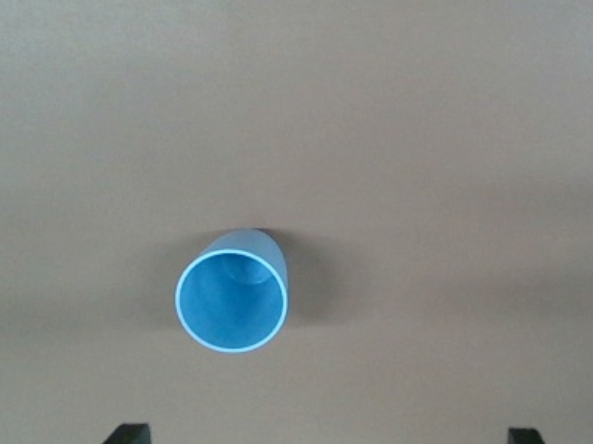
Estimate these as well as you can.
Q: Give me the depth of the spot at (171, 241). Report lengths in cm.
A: 54.6 centimeters
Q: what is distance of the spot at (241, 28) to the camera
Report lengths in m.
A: 0.493 meters
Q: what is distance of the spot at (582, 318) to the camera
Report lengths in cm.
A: 52.6 centimeters
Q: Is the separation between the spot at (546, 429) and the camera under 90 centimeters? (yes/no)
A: Yes
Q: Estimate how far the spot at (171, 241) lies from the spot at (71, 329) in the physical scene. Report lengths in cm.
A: 12.8 centimeters
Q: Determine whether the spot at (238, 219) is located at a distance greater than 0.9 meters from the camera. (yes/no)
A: No
